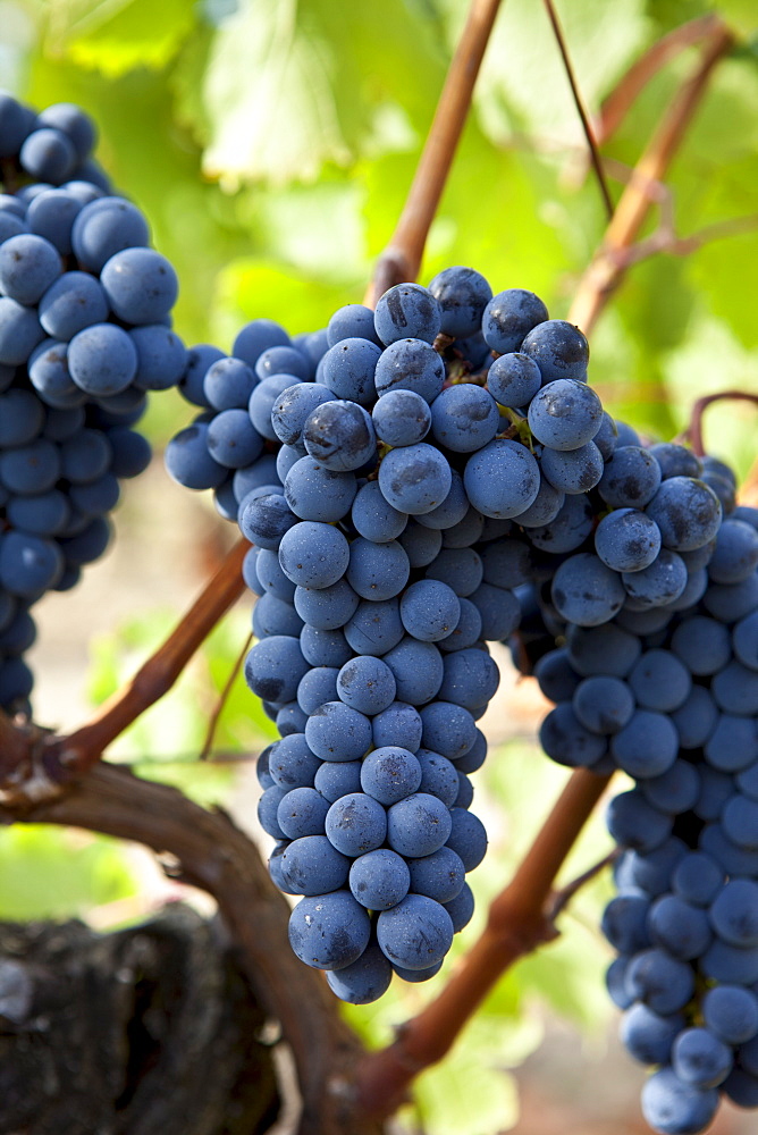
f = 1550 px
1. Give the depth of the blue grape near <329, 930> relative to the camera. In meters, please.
0.239 m
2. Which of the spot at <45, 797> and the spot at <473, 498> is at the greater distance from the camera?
the spot at <45, 797>
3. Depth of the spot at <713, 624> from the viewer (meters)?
0.286 m
